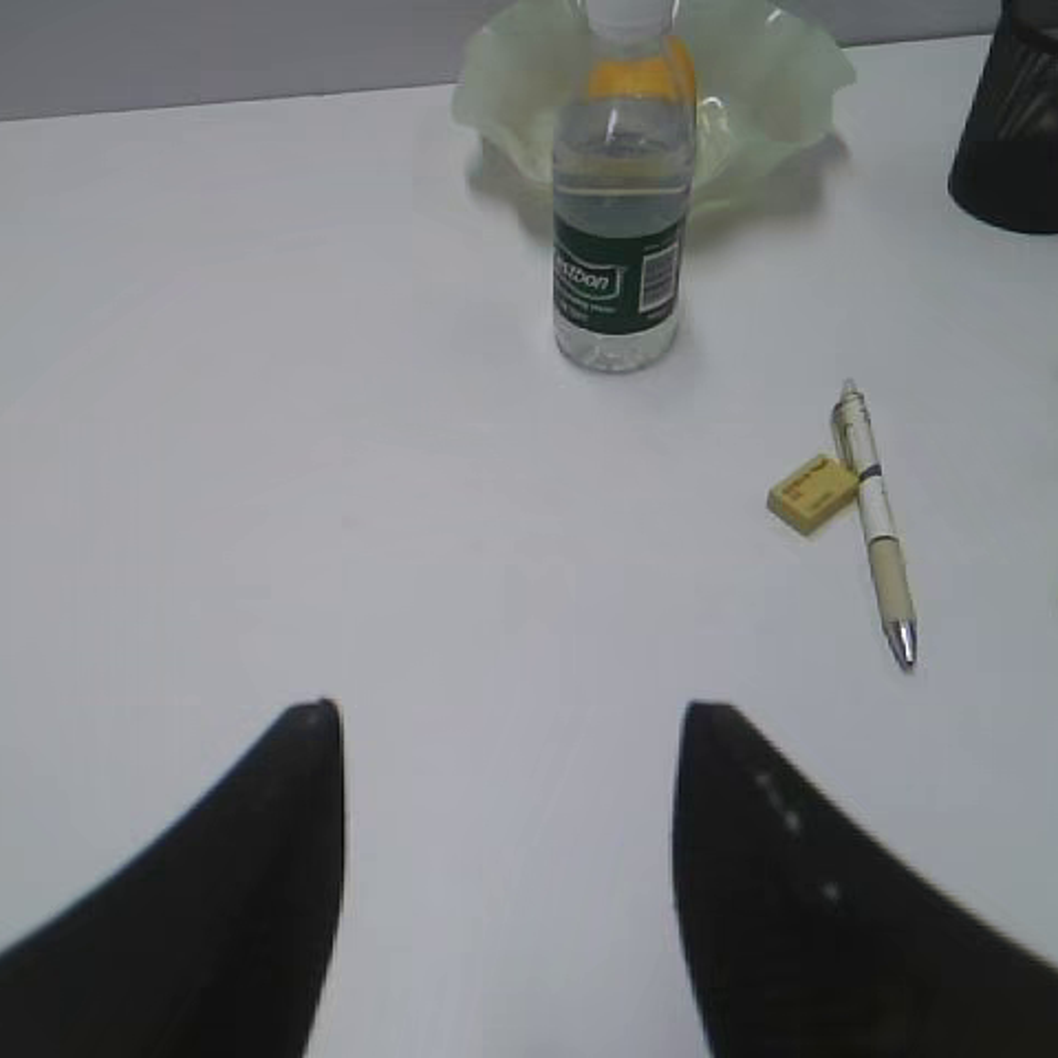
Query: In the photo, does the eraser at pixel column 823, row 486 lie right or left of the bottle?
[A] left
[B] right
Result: B
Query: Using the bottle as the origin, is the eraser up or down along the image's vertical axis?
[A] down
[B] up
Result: A
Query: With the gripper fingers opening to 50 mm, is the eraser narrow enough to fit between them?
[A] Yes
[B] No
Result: A
